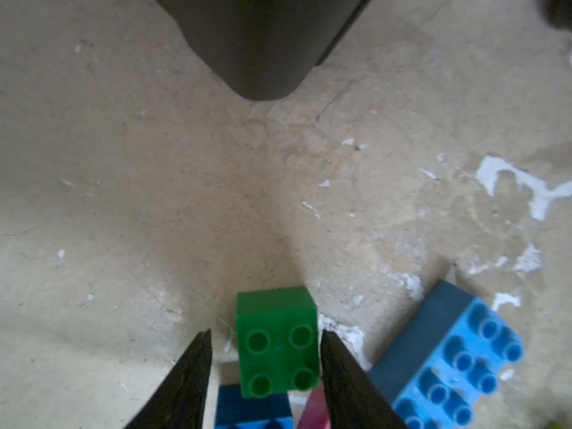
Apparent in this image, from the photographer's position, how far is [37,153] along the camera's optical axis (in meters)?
0.087

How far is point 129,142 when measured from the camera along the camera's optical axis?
93mm

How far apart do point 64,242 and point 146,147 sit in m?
0.050

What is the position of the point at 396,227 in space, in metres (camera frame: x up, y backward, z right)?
(-0.005, -0.118, 0.051)

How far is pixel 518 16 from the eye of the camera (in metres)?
0.117

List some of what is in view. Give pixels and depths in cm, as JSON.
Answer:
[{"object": "green brick", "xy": [277, 341], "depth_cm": 9.1}]

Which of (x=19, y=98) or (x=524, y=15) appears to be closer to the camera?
(x=19, y=98)

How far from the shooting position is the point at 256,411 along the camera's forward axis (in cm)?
9.9

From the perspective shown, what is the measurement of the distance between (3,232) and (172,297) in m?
0.070

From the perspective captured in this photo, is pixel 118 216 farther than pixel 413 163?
No

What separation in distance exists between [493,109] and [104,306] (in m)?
0.195

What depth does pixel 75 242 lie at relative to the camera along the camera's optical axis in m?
0.093

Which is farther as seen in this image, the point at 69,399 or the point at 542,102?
the point at 542,102

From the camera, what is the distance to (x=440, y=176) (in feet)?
0.389

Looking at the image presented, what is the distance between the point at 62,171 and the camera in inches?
3.52

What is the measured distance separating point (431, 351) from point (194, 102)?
0.454ft

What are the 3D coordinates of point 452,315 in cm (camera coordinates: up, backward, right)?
(-4.0, -10.9, 7.0)

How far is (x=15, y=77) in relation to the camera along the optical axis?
3.27 inches
